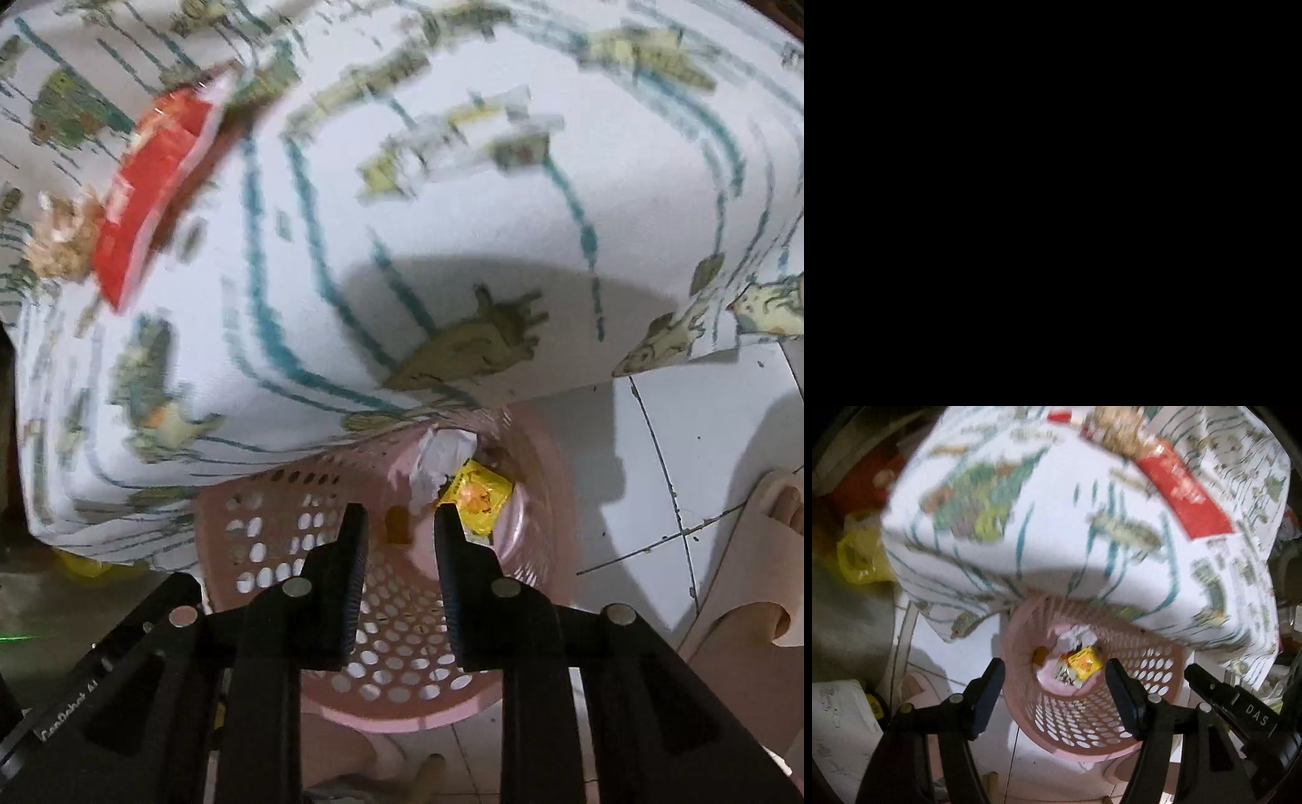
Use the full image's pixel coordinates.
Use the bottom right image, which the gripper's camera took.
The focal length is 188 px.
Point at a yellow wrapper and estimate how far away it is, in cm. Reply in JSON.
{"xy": [1085, 665], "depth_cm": 38.0}
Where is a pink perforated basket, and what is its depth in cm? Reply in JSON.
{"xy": [1164, 664], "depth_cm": 24.7}
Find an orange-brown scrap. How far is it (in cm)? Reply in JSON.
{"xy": [1040, 652], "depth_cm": 38.8}
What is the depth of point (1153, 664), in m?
0.269
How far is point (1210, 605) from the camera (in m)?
0.100
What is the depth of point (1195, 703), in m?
0.417
